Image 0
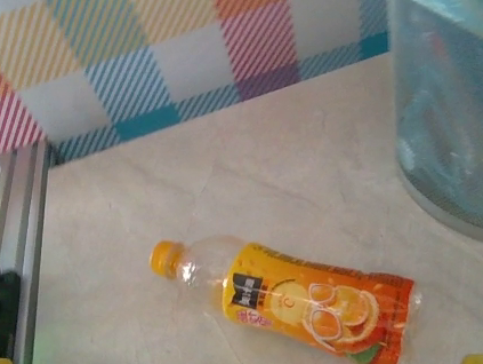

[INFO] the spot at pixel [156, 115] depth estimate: 61.6 cm
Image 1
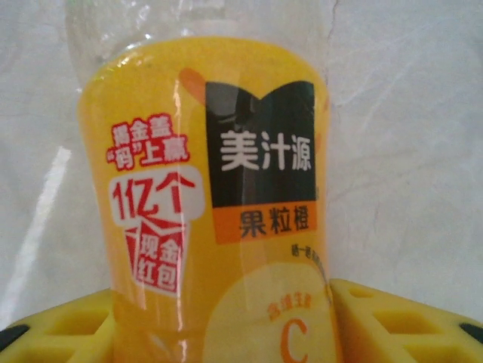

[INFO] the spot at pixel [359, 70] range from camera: 14.3 cm
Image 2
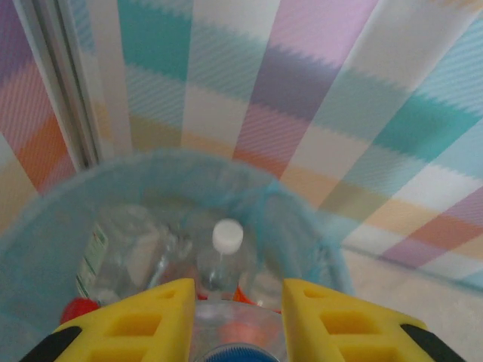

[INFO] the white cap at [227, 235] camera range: 30.8 cm
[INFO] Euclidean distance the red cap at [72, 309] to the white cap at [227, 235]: 15.2 cm
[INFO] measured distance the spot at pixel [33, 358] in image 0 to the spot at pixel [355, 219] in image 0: 30.6 cm
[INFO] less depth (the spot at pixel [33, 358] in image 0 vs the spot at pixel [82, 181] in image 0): the spot at pixel [33, 358] in image 0
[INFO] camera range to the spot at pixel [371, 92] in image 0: 51.2 cm
